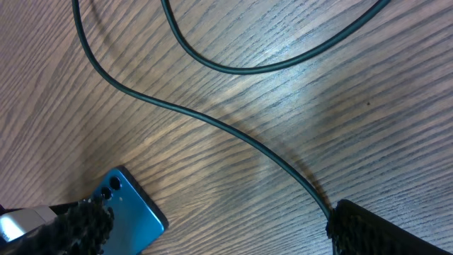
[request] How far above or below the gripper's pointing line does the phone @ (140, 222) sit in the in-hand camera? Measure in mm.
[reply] Down 96 millimetres.
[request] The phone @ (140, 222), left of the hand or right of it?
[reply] Left.
